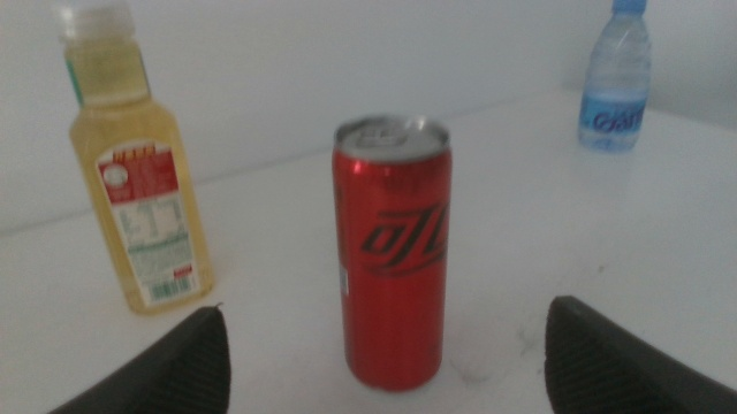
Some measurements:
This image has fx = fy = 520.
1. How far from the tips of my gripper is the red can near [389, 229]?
roughly 0.114 metres
